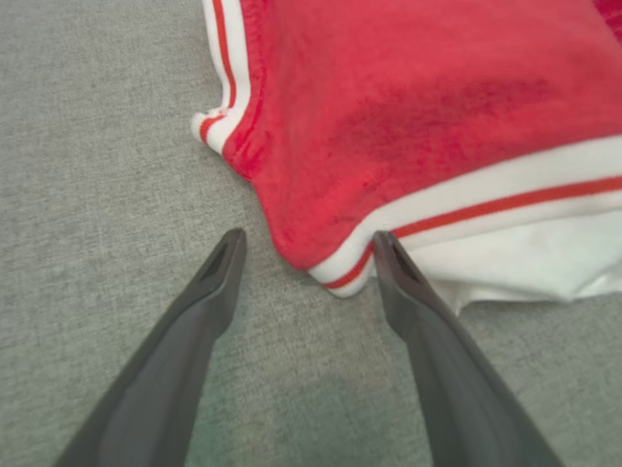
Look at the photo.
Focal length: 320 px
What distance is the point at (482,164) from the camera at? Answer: 0.089 meters
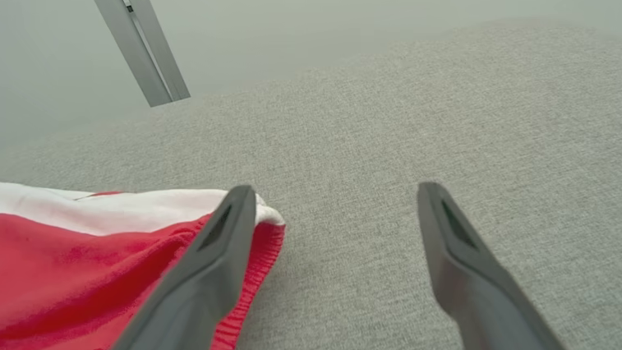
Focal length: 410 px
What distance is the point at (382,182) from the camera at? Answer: 0.245 meters
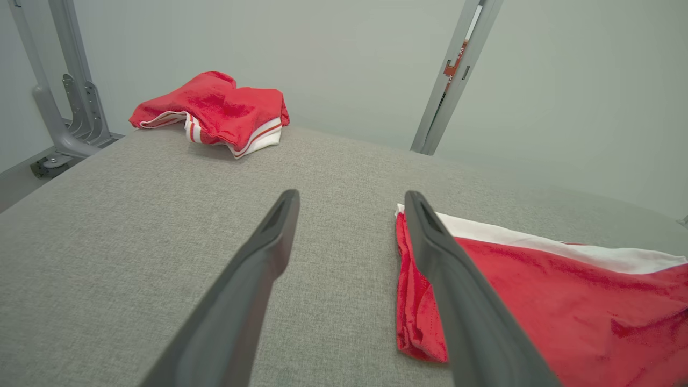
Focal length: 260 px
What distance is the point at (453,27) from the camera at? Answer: 0.612 meters
